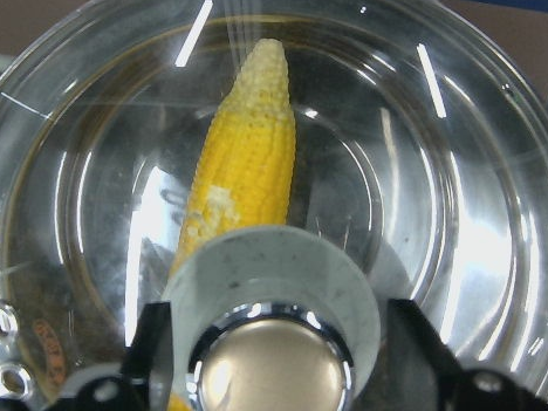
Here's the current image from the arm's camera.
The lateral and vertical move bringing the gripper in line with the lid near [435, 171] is 8.2 centimetres right and 2.7 centimetres up.
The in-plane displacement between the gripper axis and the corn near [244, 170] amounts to 0.9 centimetres left and 3.1 centimetres up.
